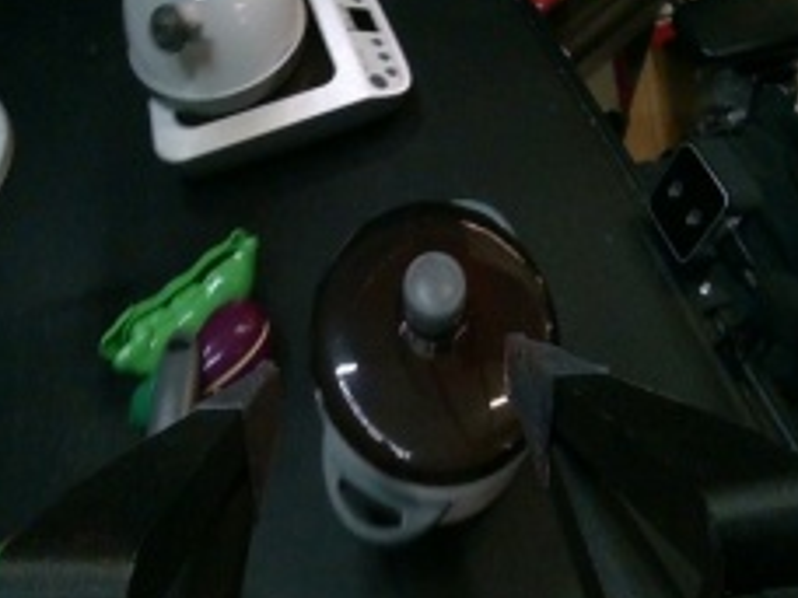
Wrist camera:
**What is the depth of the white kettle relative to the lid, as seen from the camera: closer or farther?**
Farther

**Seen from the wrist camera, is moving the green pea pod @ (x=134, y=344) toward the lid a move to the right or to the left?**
Right

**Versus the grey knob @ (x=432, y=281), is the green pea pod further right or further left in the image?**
Left

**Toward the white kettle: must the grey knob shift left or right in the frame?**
Left

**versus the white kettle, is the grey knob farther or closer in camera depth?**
Closer

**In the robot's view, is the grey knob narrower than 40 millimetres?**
Yes

